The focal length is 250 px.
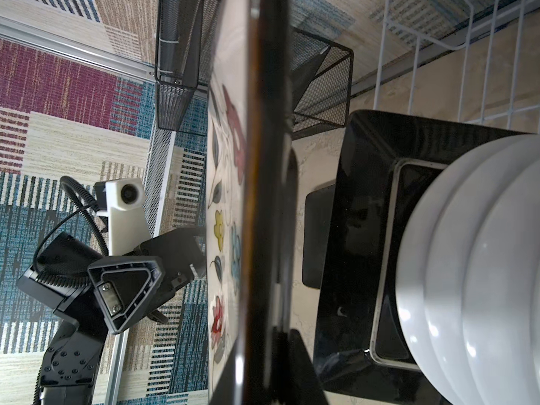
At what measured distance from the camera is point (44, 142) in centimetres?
60.9

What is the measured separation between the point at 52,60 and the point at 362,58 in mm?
715

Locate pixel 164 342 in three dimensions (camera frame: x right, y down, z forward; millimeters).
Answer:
(-314, 388, 751)

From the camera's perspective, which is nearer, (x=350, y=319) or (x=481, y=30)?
(x=350, y=319)

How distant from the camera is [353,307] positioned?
0.197 metres

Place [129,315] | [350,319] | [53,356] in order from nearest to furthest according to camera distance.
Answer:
[350,319]
[129,315]
[53,356]

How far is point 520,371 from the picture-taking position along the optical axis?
128mm

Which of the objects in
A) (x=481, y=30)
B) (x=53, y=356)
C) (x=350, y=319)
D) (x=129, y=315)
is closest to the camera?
(x=350, y=319)

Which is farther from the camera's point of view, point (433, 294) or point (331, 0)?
point (331, 0)

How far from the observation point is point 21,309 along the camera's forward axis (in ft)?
1.993

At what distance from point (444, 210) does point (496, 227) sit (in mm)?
29

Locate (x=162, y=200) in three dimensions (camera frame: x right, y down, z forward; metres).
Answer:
(-0.292, -0.005, 0.687)

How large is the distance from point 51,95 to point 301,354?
0.810 meters

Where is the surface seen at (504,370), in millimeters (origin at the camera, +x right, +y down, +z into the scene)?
(122, 81, 133)

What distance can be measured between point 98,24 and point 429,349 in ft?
2.343

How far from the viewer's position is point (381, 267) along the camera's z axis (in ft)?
0.627

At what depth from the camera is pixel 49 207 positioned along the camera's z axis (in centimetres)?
62.0

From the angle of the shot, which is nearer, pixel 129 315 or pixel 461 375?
pixel 461 375

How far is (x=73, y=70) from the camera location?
24.58 inches

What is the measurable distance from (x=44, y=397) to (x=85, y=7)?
1.901 ft

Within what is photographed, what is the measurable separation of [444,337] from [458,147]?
129 millimetres

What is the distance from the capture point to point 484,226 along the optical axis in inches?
5.86

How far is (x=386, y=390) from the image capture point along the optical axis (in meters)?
0.199
